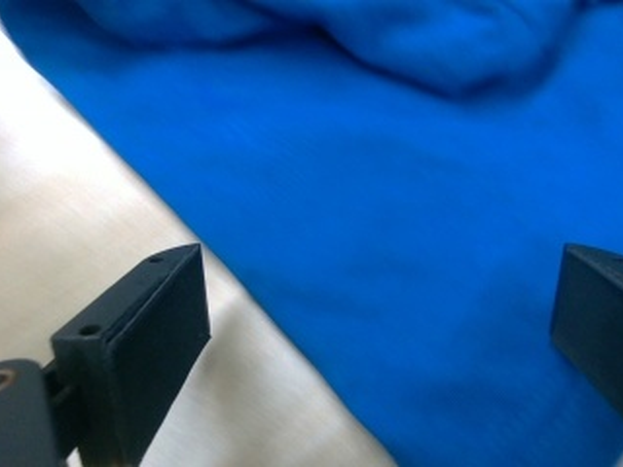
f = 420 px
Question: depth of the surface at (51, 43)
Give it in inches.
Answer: 6.6 in.

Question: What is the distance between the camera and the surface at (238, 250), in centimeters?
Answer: 11.7 cm.

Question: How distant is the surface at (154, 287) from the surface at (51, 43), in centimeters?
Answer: 14.3 cm.

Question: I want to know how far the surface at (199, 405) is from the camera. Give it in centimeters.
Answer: 10.4 cm.

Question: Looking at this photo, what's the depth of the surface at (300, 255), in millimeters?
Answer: 117 mm.

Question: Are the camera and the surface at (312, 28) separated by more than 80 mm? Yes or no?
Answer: Yes.

